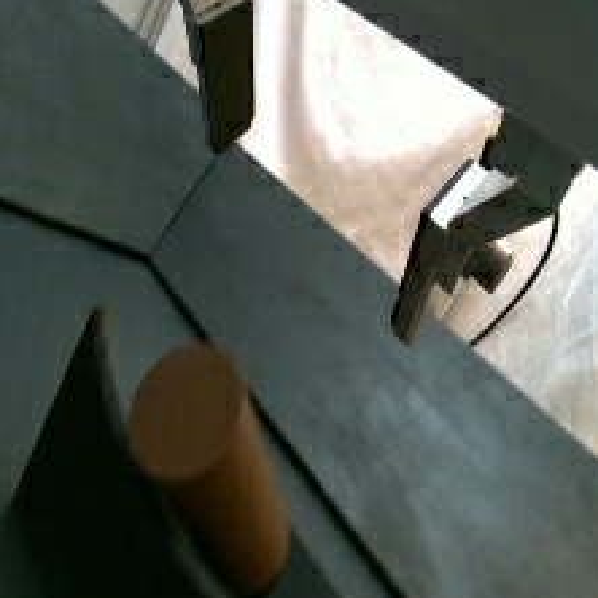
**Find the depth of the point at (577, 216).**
47.1 centimetres

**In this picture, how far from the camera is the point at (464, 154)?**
55.7 centimetres

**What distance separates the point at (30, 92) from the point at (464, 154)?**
49.9 centimetres

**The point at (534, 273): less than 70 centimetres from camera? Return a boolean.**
true

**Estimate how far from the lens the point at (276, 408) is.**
38.4 centimetres

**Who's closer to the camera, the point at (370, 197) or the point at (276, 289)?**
the point at (276, 289)

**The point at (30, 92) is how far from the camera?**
37.9 centimetres

